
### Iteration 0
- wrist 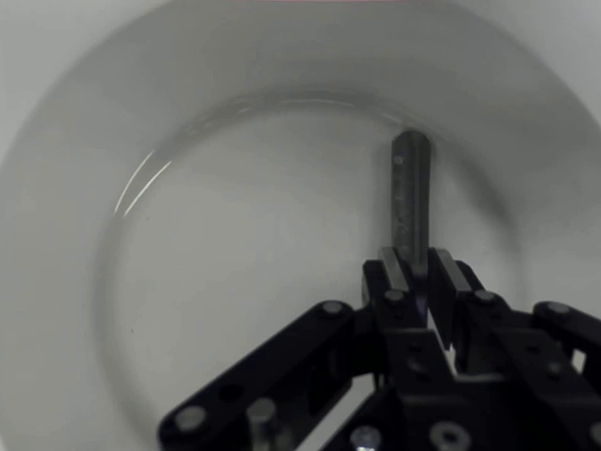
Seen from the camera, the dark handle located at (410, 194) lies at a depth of 16.9 cm.
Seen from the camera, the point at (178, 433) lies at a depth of 7.9 cm.
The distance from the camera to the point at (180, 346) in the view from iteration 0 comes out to 18.8 cm.
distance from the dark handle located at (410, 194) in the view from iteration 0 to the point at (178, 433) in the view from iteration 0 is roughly 12.2 cm

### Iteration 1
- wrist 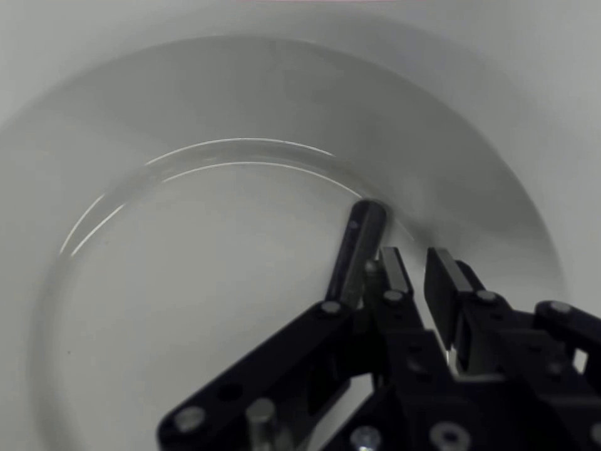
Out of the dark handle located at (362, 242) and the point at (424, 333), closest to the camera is the point at (424, 333).
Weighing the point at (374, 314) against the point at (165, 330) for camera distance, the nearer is the point at (374, 314).
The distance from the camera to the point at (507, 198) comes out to 17.0 cm.

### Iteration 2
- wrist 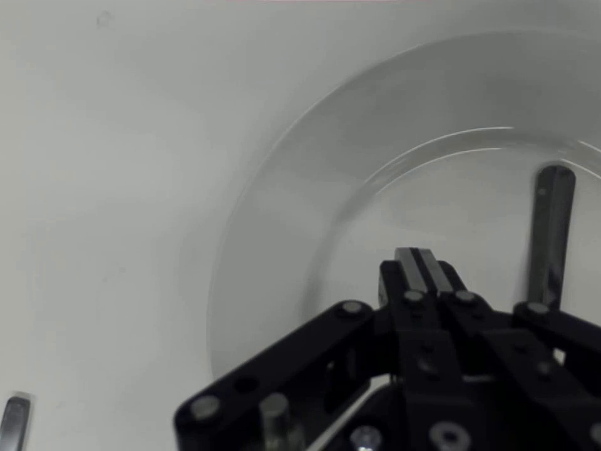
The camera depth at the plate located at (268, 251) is 19.0 cm.
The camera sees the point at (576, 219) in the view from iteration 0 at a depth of 16.6 cm.
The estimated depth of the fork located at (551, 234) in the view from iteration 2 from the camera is 18.8 cm.
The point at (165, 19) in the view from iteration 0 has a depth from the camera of 16.6 cm.
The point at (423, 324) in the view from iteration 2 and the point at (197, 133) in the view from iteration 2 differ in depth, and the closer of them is the point at (423, 324) in the view from iteration 2.
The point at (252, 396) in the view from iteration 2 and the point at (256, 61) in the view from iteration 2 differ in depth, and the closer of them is the point at (252, 396) in the view from iteration 2.
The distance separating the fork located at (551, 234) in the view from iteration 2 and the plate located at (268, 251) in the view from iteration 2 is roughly 12.8 cm.
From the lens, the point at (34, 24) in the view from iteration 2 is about 21.5 cm away.
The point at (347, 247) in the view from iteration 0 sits 18.0 cm from the camera.
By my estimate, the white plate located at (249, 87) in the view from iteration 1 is 17.6 cm from the camera.
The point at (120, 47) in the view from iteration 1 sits 19.5 cm from the camera.
